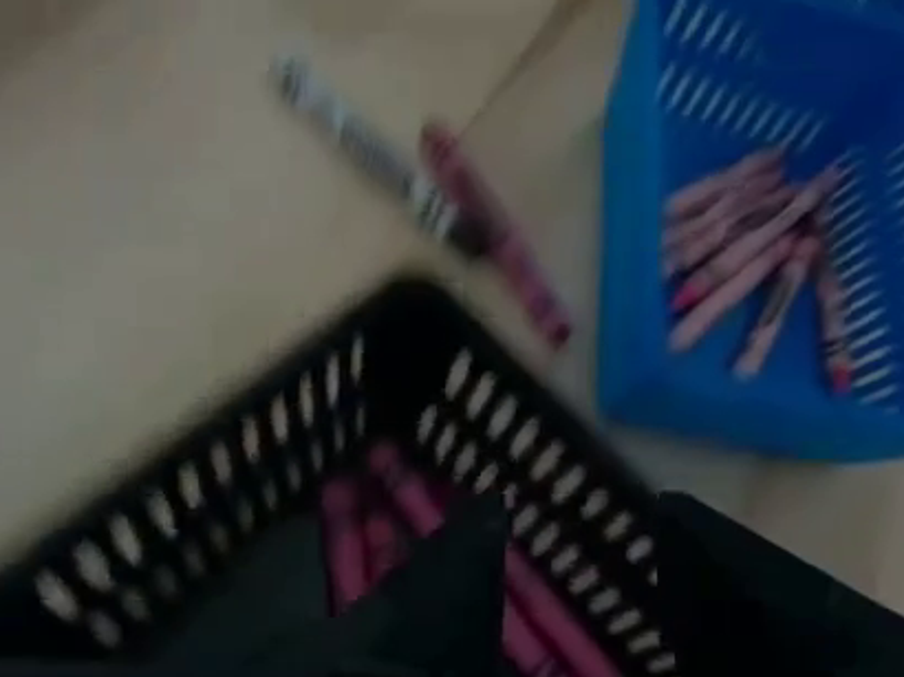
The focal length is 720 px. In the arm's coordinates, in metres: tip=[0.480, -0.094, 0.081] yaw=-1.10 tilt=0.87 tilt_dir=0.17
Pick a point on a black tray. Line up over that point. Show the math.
Black tray: pixel (142, 578)
Going straight down, the gripper lands at: (456, 617)
Offset right in the image ≈ -0.068 m
Offset up in the image ≈ 0.000 m
Image right, in the arm's axes = (cos(yaw), sin(yaw)) = (cos(-1.10), sin(-1.10)) = (0.454, -0.891)
Image up, in the arm's axes = (-sin(yaw), cos(yaw)) = (0.891, 0.454)
Move = offset right × image right + offset up × image up = -0.068 × (0.454, -0.891) + 0.000 × (0.891, 0.454) = (-0.031, 0.061) m
New position = tip + move = (0.480, -0.094) + (-0.031, 0.061) = (0.449, -0.033) m
Distance to move = √((-0.031)² + 0.061²) = 0.068 m
Lined up already (within 0.02 m)? 0.068 ≥ 0.02, so no
